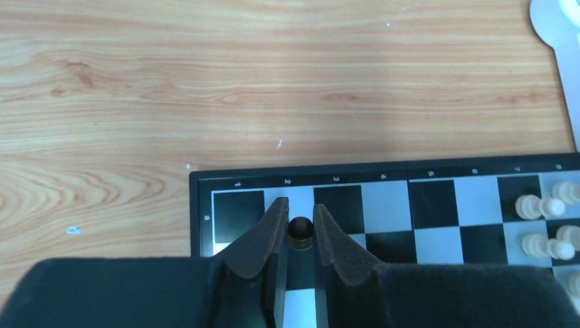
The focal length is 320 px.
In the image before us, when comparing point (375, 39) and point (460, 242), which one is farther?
point (375, 39)

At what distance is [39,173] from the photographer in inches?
8.39

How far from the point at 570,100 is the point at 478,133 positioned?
7.8cm

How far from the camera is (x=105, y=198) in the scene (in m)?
0.213

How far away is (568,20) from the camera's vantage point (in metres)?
0.220

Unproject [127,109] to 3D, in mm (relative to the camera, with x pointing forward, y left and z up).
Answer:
(222, 111, 37)

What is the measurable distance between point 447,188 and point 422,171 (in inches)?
0.80

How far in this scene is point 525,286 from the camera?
3.1 centimetres

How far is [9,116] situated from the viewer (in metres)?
0.218

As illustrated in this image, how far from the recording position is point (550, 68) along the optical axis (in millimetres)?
241

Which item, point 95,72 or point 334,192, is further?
point 95,72

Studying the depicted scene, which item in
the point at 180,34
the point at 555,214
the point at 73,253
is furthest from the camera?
the point at 180,34

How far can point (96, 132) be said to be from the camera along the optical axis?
0.218 meters

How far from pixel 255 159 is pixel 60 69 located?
0.149 meters

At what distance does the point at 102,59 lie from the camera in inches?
8.90

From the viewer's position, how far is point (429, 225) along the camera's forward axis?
203mm

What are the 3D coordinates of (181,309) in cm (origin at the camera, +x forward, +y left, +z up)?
(3.1, 1.1, -1.4)

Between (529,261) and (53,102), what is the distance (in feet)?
1.117

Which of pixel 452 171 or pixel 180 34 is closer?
pixel 452 171

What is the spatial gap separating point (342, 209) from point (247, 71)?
0.387 feet

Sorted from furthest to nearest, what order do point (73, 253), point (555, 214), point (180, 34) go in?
point (180, 34)
point (73, 253)
point (555, 214)

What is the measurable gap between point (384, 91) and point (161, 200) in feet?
0.574

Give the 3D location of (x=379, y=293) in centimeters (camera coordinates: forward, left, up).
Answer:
(3.4, -1.0, -1.4)
